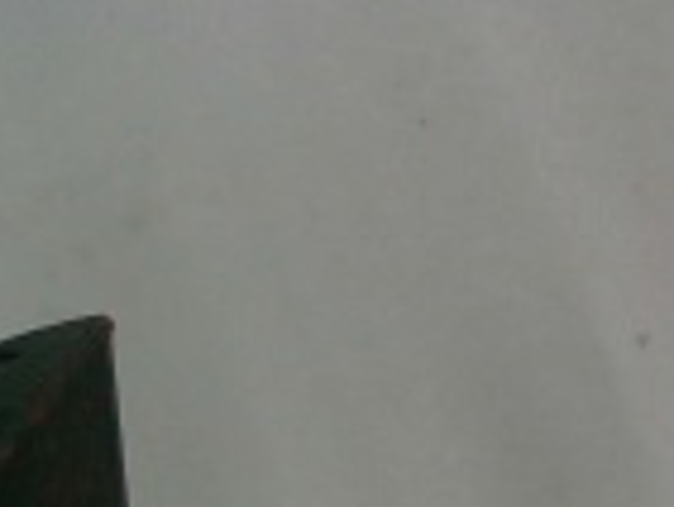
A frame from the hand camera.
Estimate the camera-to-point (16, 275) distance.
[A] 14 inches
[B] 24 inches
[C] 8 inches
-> C
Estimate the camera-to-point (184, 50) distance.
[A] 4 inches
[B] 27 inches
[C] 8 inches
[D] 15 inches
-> C
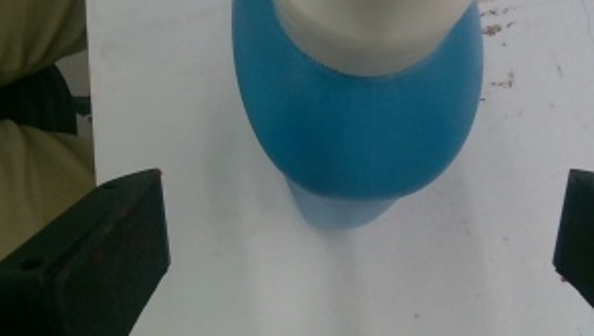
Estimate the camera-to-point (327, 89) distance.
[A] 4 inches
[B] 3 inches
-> B
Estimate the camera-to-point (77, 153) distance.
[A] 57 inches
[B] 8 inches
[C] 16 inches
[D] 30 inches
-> C
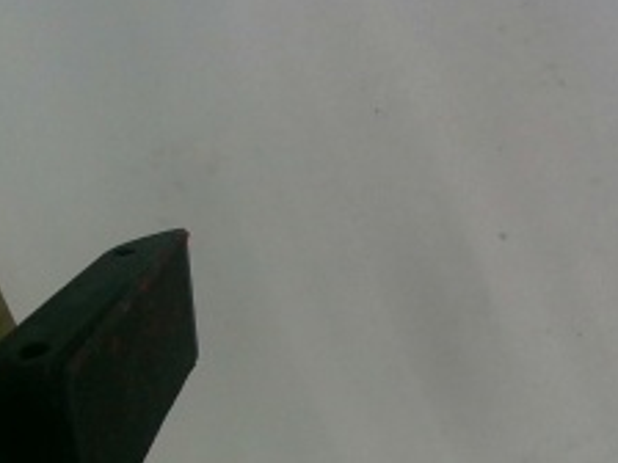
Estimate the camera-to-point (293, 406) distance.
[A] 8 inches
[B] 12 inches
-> A
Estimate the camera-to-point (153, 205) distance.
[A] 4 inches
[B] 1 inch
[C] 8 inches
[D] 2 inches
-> C
